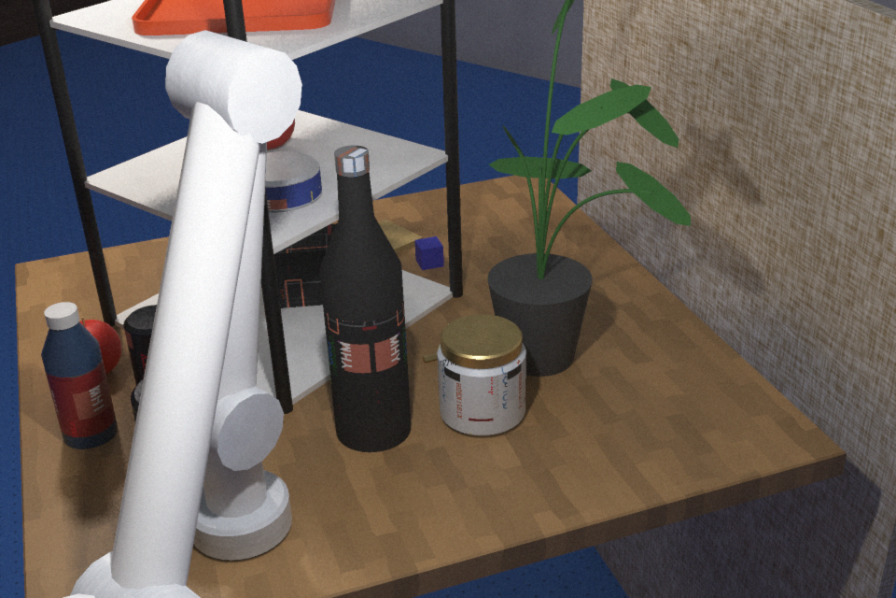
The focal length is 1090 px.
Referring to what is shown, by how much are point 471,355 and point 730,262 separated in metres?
0.431

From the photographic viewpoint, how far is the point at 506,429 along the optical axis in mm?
1083

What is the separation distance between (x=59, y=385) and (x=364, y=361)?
0.984 ft

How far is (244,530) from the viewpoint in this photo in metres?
0.930

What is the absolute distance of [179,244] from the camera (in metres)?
0.773

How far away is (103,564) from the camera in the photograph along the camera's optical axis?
0.753 metres

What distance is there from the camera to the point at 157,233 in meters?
3.054

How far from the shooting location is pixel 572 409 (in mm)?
1120

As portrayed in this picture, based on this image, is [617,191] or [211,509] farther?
[617,191]

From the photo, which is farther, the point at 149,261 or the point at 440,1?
the point at 149,261

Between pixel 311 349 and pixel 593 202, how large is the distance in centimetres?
60.5

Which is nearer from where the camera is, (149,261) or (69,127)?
(69,127)

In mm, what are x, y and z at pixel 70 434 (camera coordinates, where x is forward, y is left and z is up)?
(1080, 374, -134)

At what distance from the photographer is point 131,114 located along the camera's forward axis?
3873 mm

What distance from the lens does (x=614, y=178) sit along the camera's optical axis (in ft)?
5.139

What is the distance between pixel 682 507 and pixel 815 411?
285 mm

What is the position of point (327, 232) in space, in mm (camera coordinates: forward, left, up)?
(1308, 145, 80)
